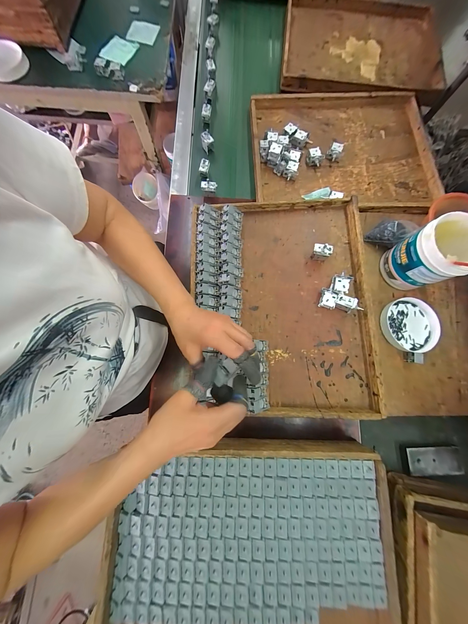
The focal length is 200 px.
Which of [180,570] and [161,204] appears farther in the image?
[161,204]

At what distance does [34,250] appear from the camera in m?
0.17

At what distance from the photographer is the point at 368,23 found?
59.8 cm

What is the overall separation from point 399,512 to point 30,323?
0.65 m

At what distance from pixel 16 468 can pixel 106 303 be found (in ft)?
0.54

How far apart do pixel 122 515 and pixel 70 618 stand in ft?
2.77

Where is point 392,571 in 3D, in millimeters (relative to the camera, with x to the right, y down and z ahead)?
(269, 441, 340)

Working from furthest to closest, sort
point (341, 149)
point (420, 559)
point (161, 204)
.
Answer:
point (161, 204) > point (341, 149) > point (420, 559)

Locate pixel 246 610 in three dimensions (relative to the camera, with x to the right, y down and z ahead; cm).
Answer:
(2.1, 49.7, 33.2)

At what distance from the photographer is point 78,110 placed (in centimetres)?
61.0

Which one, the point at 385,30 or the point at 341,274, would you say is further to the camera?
the point at 385,30

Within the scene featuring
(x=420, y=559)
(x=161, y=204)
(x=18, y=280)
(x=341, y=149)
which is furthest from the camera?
(x=161, y=204)

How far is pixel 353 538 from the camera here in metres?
0.35

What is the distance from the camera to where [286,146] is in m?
0.55

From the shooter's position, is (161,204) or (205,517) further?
(161,204)

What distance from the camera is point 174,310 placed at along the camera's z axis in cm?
30.6

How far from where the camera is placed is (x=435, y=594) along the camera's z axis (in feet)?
1.08

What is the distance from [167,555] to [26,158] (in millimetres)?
594

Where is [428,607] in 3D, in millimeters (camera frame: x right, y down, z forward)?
(314, 478, 323)

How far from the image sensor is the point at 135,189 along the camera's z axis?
2.993 feet

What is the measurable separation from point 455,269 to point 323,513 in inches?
19.82

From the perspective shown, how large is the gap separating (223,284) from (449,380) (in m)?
0.55

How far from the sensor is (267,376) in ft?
1.41
